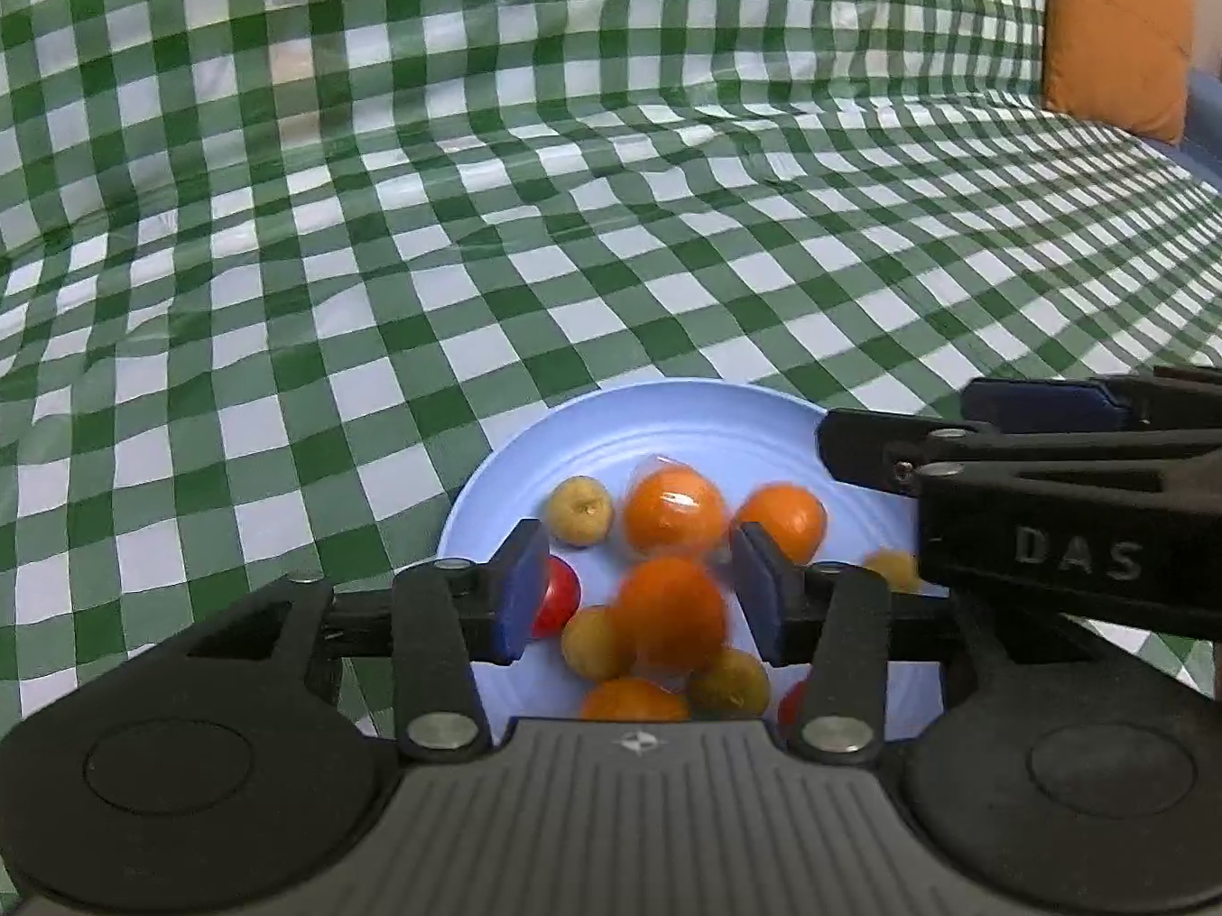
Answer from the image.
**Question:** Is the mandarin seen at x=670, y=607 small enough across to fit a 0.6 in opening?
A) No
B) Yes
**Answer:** A) No

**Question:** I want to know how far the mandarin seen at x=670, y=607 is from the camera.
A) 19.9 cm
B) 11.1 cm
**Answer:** A) 19.9 cm

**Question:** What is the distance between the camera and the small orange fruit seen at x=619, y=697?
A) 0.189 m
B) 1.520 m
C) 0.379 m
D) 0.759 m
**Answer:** A) 0.189 m

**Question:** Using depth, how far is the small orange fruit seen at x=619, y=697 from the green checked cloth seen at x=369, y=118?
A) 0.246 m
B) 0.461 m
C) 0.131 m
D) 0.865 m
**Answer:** B) 0.461 m

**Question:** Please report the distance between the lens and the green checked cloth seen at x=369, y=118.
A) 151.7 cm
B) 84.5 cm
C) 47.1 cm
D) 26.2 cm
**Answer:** C) 47.1 cm

